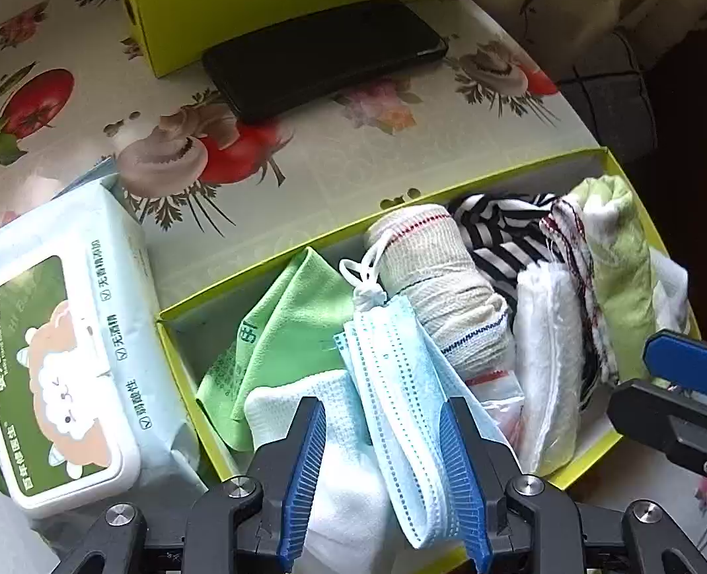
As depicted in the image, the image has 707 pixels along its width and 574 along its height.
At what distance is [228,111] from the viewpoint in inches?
8.85

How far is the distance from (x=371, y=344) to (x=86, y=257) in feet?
0.37

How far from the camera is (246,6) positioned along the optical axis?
0.698 feet

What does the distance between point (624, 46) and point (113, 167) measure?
76.2 cm

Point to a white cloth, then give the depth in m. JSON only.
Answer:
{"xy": [342, 458], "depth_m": 0.132}

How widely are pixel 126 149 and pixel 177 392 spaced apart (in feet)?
0.52

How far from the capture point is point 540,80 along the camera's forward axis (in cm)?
27.3

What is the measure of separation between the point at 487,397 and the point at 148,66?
0.957ft

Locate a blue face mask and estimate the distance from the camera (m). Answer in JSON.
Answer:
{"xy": [402, 392], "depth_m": 0.133}

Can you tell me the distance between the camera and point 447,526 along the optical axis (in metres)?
0.11

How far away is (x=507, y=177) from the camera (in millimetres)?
204

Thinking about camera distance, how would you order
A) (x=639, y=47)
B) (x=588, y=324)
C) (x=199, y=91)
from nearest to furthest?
(x=588, y=324), (x=199, y=91), (x=639, y=47)

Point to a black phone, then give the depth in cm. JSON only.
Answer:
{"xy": [322, 55], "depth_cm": 23.7}

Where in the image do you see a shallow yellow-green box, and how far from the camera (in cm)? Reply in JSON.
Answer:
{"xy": [593, 448], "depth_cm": 17.2}

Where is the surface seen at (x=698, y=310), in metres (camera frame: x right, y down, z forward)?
(0.850, 0.047, 0.738)

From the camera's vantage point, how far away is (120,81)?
222 mm

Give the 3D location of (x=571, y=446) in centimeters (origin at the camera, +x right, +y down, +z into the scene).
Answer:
(10.7, 7.8, 16.8)

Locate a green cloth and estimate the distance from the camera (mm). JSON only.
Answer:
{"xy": [276, 326], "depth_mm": 161}

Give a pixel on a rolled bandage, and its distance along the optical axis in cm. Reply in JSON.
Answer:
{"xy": [448, 280], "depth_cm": 16.2}

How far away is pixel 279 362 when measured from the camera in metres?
0.16

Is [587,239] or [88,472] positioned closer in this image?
[88,472]

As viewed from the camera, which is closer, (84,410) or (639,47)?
(84,410)

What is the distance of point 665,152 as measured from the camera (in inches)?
24.60
